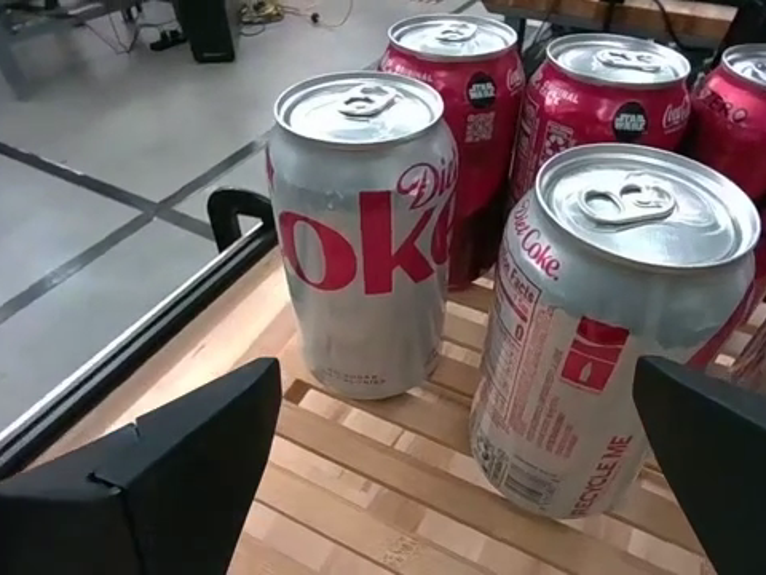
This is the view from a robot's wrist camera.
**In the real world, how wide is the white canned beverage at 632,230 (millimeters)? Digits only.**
59

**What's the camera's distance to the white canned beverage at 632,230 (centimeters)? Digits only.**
12.5

